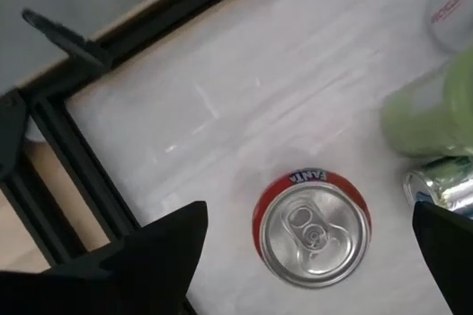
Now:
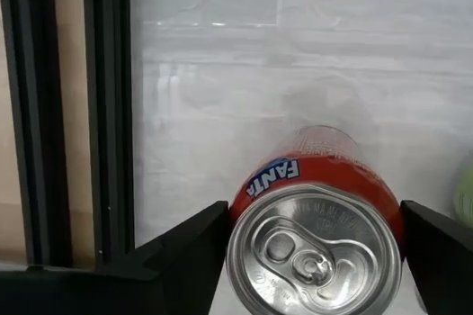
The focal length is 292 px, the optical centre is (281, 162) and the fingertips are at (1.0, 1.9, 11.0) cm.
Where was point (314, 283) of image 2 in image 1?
[313, 248]
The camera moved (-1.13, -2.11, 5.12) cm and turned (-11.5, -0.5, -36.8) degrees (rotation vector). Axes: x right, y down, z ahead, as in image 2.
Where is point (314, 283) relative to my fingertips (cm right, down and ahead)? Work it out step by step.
Same point in image 1: (313, 248)
Lens distortion: small
With the camera's turn undone = (313, 248) rotated by (11.5, 0.5, 36.8) degrees = (276, 193)
Parallax in y = 193 − 283 = -90 px
Pixels from centre = 193 − 162 = 31 px
Depth = (focal length × move down − pixels from centre × move ahead) / parallax = (292 × (-2.11) − 31 × 5.12) / (-90) = (-616.12 − 158.72) / (-90) = -774.84 / (-90) = 8.6 cm
Right of the camera = (x − centre x) × depth / focal length = (314 − 281) × 8.6 / 292 = 1.0 cm
Down from the camera = (y − centre y) × depth / focal length = (283 − 162) × 8.6 / 292 = 3.6 cm
From the fingertips = (right, down, depth) − fingertips = (1.0, 3.6, 8.6) − (1.0, 1.9, 11.0) = (0.0, 1.7, -2.4) cm
Between the fingers? maybe
